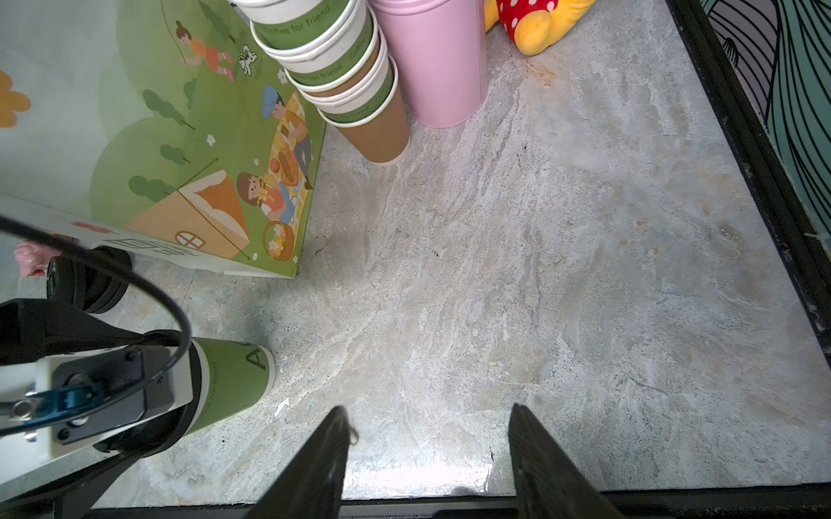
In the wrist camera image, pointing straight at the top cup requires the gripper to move up.
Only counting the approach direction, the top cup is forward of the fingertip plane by seventeen centimetres.
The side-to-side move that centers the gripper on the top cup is nine centimetres to the left.
